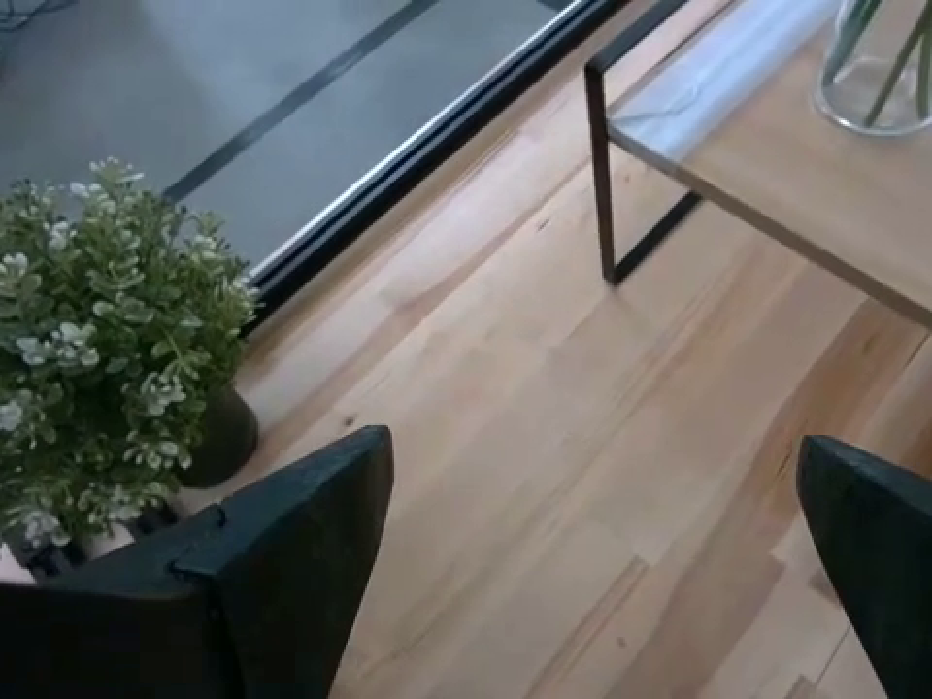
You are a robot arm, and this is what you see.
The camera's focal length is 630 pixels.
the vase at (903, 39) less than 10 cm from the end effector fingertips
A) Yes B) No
B
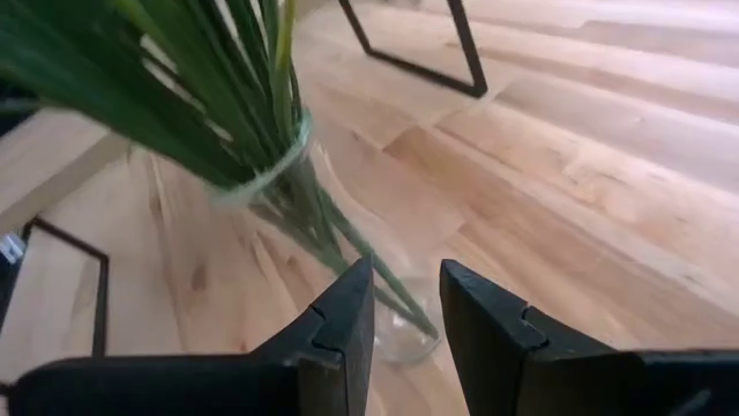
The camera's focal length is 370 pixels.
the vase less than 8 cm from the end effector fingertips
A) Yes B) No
A
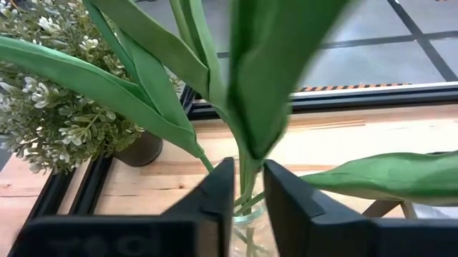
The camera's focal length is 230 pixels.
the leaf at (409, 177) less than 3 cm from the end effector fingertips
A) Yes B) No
B
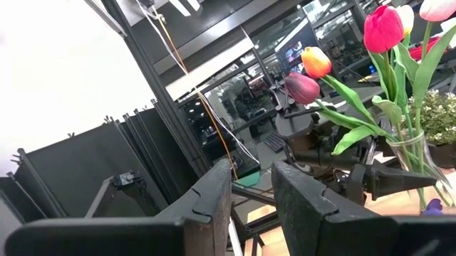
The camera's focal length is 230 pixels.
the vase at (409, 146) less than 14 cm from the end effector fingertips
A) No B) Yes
A
